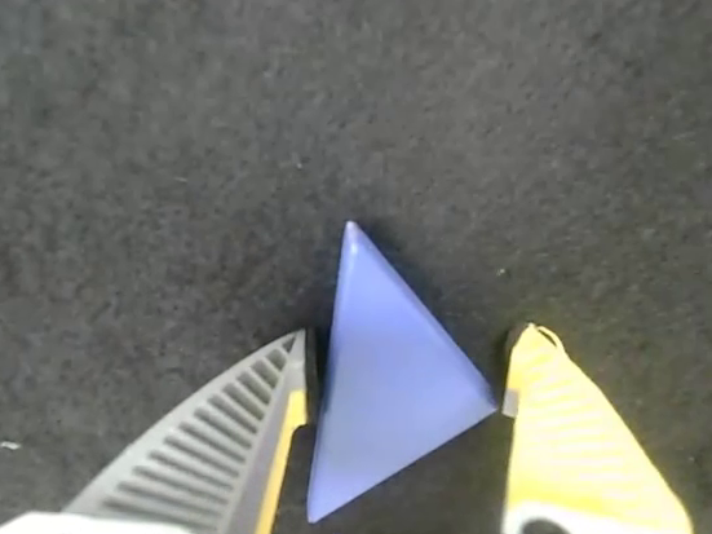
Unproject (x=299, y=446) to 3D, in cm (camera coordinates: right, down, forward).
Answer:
(-1.2, 3.9, 12.8)

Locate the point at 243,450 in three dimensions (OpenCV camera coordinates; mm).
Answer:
(-17, 28, 90)

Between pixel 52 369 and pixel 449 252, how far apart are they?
78 millimetres

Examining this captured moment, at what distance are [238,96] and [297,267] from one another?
0.032m

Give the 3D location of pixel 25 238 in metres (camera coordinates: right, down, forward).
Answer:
(-0.057, -0.005, 0.100)

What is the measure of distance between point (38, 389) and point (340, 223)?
0.223ft

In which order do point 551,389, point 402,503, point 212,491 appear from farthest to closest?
point 402,503 → point 551,389 → point 212,491

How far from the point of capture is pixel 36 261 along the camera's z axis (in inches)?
4.03

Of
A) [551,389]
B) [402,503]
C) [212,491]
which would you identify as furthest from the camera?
[402,503]

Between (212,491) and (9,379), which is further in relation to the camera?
(9,379)

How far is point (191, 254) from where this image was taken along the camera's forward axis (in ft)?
0.340

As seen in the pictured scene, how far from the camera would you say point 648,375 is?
12.0cm

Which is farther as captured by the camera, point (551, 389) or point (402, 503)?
point (402, 503)

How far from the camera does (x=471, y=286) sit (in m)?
0.110

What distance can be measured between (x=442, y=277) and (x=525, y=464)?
35mm

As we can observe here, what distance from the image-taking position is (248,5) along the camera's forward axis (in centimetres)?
8.6

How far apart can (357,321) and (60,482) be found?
0.074m

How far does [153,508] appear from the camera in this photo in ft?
0.260

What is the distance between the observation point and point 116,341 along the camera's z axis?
0.111m

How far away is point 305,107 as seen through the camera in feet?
0.307

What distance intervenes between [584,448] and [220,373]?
6.6 cm

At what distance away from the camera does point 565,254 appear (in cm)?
10.7

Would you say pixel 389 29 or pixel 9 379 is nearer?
pixel 389 29
